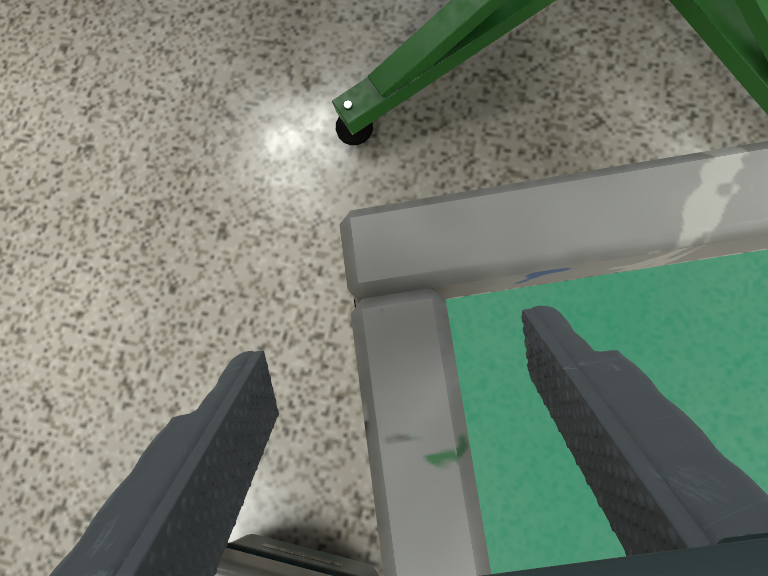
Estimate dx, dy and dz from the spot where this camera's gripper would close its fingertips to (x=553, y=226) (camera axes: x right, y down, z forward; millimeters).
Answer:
(58, -48, 21)

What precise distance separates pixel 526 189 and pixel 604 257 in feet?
0.12

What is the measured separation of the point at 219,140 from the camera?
4.412 ft

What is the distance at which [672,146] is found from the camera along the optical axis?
1246 mm

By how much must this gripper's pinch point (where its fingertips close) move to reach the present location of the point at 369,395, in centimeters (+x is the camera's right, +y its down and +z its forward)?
(-1.0, 1.3, 1.5)

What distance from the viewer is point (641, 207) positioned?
226 mm

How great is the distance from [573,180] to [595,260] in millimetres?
31

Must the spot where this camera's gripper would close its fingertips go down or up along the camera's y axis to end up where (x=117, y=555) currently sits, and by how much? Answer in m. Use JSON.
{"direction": "down", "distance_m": 0.021}

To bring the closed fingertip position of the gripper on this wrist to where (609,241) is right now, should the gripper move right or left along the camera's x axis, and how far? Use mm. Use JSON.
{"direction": "right", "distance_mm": 77}

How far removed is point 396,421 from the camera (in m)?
0.22

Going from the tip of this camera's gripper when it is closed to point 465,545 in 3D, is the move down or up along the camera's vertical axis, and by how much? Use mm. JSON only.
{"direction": "down", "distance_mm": 60}

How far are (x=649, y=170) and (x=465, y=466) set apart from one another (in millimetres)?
127

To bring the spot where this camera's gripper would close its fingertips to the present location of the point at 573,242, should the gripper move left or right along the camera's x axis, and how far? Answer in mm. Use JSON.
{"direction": "right", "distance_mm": 65}

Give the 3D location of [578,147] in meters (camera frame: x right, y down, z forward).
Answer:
(0.397, -0.287, 1.264)

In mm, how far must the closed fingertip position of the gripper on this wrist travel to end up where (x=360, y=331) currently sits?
26

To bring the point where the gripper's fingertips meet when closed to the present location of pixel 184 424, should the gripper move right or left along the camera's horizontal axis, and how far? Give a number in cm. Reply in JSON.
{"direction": "left", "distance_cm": 5.5}

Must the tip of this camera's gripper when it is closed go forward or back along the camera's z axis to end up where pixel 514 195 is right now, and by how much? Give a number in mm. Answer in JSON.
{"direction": "forward", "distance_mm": 26}

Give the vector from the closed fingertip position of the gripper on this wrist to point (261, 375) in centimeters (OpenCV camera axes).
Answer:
(-4.3, 0.3, -1.1)

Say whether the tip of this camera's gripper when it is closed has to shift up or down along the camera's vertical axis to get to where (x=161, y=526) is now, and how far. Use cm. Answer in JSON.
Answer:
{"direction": "down", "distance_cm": 1.9}

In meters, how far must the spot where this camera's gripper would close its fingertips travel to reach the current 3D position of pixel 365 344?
0.02
